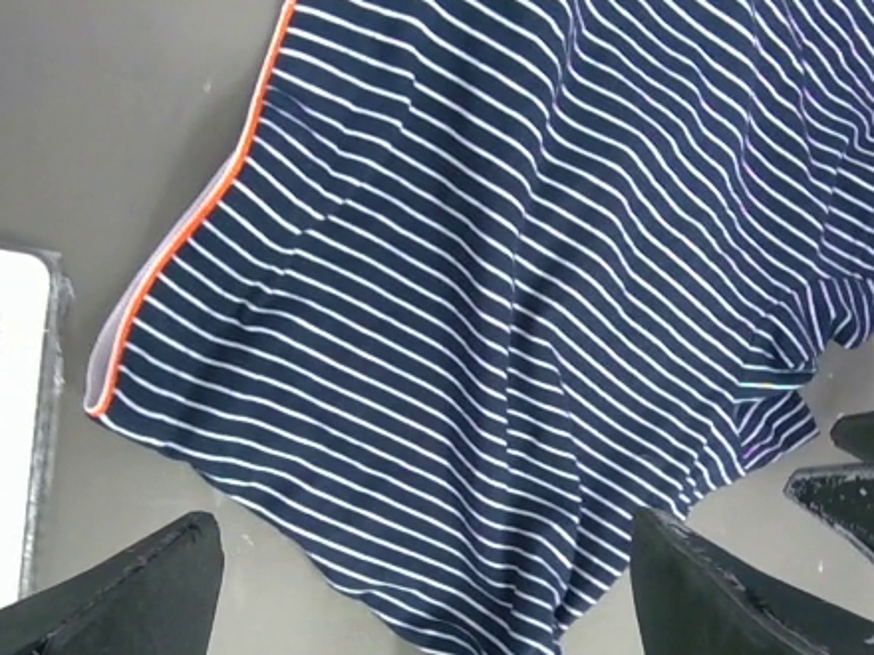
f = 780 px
Query: In this picture, the dark navy white-striped underwear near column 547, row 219 is left of the gripper or right?
Result: right
Query: Suppose you drive the end effector forward by 11in. Would you still come up short of the dark navy white-striped underwear?
Result: No.
